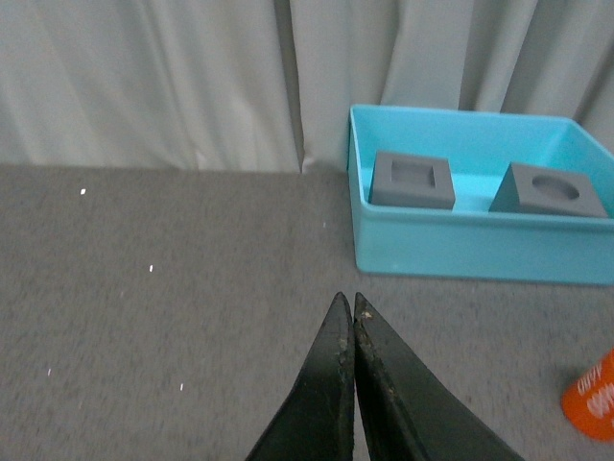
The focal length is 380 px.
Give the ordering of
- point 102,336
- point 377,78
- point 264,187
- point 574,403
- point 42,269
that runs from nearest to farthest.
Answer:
point 574,403
point 102,336
point 42,269
point 377,78
point 264,187

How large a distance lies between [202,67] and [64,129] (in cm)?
23.2

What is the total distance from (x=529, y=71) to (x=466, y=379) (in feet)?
1.433

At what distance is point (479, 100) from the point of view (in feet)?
1.789

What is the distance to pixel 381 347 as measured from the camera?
0.077 meters

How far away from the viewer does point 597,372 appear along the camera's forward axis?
295 mm

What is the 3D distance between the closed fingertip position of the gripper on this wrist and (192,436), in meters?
0.264

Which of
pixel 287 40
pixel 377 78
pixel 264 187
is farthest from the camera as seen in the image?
pixel 264 187

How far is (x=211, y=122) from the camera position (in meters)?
0.547

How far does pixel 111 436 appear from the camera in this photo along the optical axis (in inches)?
11.77

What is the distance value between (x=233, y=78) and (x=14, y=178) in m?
0.363

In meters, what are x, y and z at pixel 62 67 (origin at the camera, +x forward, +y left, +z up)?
(0.493, 0.317, 0.219)

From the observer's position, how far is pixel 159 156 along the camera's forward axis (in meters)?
0.578

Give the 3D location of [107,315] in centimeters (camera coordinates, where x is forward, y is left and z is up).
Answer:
(38.5, 20.1, -8.0)

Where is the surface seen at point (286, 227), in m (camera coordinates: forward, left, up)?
(0.503, 0.026, 0.012)

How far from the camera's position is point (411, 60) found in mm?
493

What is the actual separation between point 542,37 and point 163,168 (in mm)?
567

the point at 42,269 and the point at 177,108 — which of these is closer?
the point at 42,269

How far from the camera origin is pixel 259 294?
413mm

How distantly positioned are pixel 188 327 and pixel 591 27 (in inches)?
23.34

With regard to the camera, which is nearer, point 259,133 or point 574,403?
point 574,403

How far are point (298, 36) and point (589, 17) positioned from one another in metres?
0.355

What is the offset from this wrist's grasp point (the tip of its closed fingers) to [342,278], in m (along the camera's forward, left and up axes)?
(0.335, -0.031, -0.029)

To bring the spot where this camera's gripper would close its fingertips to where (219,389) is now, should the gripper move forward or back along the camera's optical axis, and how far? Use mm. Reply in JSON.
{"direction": "forward", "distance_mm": 230}

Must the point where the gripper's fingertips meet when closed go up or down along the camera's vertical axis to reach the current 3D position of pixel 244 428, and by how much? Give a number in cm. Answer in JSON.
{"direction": "down", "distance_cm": 13.7}

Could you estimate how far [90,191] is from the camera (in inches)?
21.51
